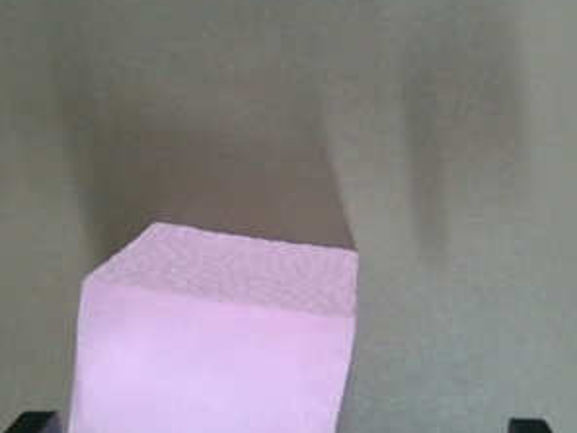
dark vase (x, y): can't see any dark vase
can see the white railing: no
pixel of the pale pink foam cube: 215,426
